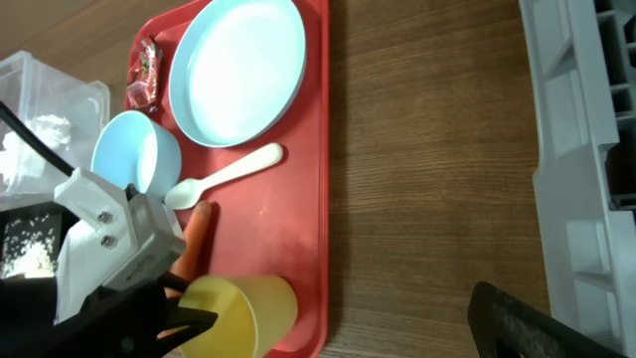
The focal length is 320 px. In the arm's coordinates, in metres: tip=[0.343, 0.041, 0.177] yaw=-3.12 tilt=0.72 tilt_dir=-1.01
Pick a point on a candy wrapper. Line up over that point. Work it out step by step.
Candy wrapper: pixel (142, 89)
Going straight down, the gripper lands at: (408, 257)
Error right in the picture ≈ -0.328 m
Error up in the picture ≈ 0.203 m
Picture right, in the arm's axes = (cos(yaw), sin(yaw)) = (cos(-3.12), sin(-3.12)) = (-1.000, -0.022)
Picture up, in the arm's axes = (-sin(yaw), cos(yaw)) = (0.022, -1.000)
Move = error right * picture right + error up * picture up = -0.328 * (-1.000, -0.022) + 0.203 * (0.022, -1.000) = (0.332, -0.196) m
Goal = tip + move = (0.343, 0.041) + (0.332, -0.196) = (0.675, -0.155) m
Distance to move = sqrt(0.332^2 + (-0.196)^2) = 0.386 m
Already lined up (within 0.02 m)? 0.386 >= 0.02, so no
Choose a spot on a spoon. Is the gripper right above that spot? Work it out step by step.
Spoon: pixel (184, 194)
Going straight down, the gripper lands at: (408, 257)
Error right in the picture ≈ -0.244 m
Error up in the picture ≈ 0.061 m
Picture right, in the arm's axes = (cos(yaw), sin(yaw)) = (cos(-3.12), sin(-3.12)) = (-1.000, -0.022)
Picture up, in the arm's axes = (-sin(yaw), cos(yaw)) = (0.022, -1.000)
Move = error right * picture right + error up * picture up = -0.244 * (-1.000, -0.022) + 0.061 * (0.022, -1.000) = (0.245, -0.056) m
Goal = tip + move = (0.343, 0.041) + (0.245, -0.056) = (0.588, -0.015) m
Distance to move = sqrt(0.245^2 + (-0.056)^2) = 0.251 m
Lined up (within 0.02 m)? 0.251 >= 0.02, so no
